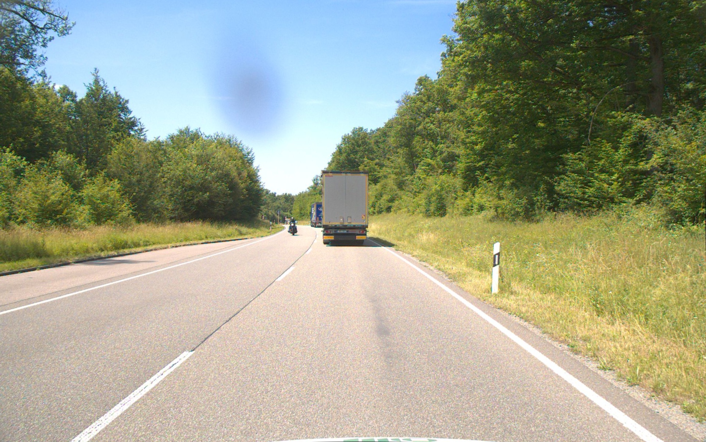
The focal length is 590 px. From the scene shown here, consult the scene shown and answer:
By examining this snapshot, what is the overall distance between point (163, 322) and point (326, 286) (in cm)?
535

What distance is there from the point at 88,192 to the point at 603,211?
3052 centimetres

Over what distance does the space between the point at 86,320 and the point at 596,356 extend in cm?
713

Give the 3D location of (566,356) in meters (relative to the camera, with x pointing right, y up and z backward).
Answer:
(2.37, -1.50, -6.76)

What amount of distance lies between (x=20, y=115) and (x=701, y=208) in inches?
2252

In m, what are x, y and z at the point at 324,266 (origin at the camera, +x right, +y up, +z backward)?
(-1.09, -1.51, -19.06)

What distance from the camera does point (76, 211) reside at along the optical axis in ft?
122

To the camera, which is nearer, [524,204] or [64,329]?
[64,329]

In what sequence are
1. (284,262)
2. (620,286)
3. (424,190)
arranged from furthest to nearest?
(424,190), (284,262), (620,286)

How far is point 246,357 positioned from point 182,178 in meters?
47.9

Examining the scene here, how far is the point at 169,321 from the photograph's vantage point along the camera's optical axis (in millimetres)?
8879

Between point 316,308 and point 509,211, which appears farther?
point 509,211

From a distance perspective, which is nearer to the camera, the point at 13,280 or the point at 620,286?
the point at 620,286

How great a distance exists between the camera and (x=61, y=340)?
743 centimetres

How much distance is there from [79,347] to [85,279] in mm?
8709

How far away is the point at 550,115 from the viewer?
114ft

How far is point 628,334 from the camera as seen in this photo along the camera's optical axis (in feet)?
27.9

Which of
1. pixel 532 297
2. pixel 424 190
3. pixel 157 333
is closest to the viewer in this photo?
pixel 157 333

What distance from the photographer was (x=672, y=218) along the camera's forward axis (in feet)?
56.2

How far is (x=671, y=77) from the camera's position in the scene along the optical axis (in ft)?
107

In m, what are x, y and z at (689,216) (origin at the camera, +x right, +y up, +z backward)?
(9.11, 0.04, -16.36)

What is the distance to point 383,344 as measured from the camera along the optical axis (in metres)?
7.31

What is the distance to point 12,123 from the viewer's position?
47.6m
